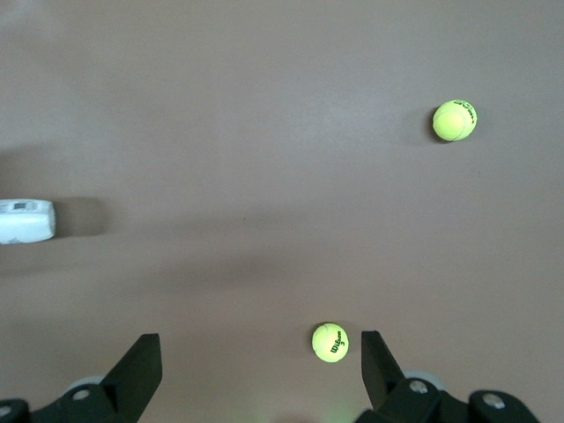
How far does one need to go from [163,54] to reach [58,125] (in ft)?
0.79

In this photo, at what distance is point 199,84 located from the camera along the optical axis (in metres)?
0.61

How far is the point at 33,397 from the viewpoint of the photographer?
723 millimetres

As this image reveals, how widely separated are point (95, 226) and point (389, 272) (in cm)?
57.6

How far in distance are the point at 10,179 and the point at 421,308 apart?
83.6 cm

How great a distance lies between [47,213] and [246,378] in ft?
1.61

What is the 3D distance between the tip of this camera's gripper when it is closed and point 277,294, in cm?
51.7

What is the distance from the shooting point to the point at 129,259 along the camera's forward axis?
0.67m

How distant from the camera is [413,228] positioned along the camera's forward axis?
2.104ft

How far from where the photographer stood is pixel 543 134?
605mm

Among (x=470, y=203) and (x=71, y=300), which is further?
(x=71, y=300)

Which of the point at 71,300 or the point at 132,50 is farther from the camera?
the point at 71,300

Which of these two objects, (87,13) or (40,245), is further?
(40,245)

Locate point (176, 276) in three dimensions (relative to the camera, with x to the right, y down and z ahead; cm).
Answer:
(-21.2, 12.5, 67.1)

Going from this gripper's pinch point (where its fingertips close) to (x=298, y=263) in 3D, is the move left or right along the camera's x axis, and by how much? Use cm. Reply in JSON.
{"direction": "right", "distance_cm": 3.8}

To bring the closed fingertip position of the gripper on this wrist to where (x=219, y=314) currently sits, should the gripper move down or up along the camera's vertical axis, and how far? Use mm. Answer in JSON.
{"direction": "down", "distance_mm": 143}

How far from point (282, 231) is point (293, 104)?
23.4 cm

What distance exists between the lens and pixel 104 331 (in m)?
0.69

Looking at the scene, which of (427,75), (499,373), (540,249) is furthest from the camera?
(499,373)

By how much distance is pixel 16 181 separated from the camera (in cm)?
65.0

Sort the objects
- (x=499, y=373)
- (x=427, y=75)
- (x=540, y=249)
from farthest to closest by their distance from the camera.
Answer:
(x=499, y=373), (x=540, y=249), (x=427, y=75)

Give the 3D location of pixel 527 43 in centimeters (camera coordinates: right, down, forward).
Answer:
(41.8, -29.1, 58.1)

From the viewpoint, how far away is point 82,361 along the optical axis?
707mm

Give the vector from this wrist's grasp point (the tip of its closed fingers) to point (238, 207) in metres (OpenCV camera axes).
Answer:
(-0.075, -0.070, 0.481)

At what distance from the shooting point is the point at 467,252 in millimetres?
645

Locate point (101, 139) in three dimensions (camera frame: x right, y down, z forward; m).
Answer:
(-0.340, -0.137, 0.632)

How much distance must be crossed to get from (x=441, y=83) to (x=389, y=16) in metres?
0.15
